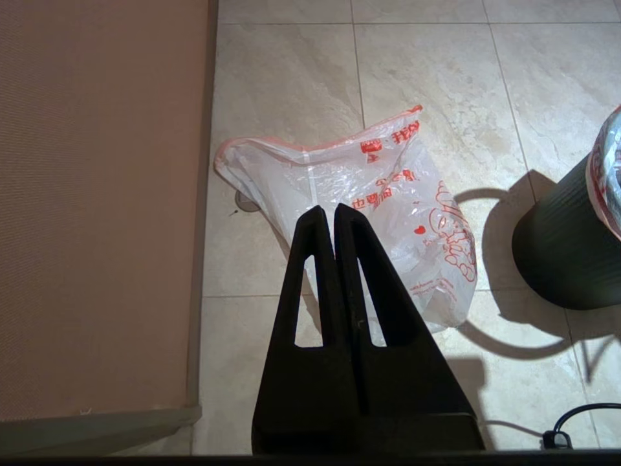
the small black plastic bin at (564, 252) z distance from camera: 61.4 centimeters
the surface at (406, 212) camera distance: 65.3 centimeters
depth to the surface at (45, 201): 26.4 centimeters
the surface at (522, 365) vs the surface at (10, 200) depth delta: 45.2 centimeters
sensor-to-surface at (407, 49) distance: 96.1 centimeters
the small black plastic bin at (564, 252) ↔ the surface at (45, 201) distance: 63.8 centimeters
